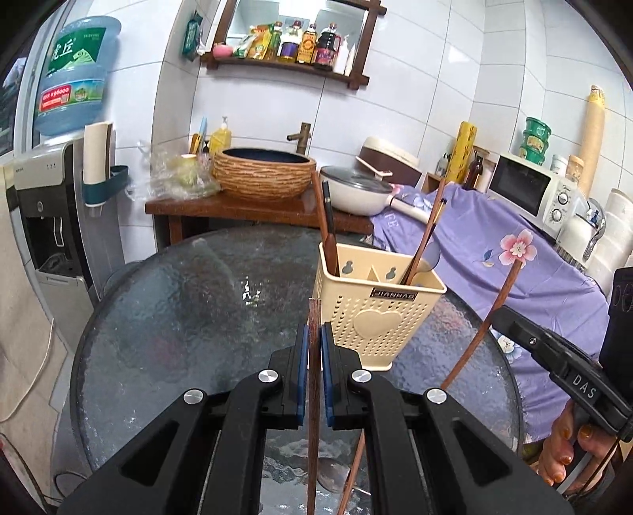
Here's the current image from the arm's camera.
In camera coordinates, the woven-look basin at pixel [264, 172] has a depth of 70 centimeters.
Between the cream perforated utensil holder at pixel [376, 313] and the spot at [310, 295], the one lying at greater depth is the spot at [310, 295].
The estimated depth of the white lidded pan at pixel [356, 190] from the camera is 77 centimeters.
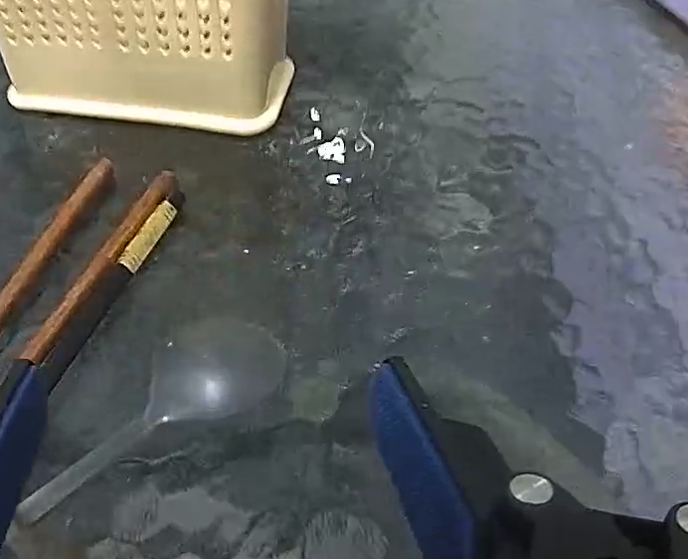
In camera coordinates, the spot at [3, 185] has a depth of 22 centimeters.
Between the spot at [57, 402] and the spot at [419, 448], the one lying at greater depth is the spot at [57, 402].
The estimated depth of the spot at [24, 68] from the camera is 24 centimeters.
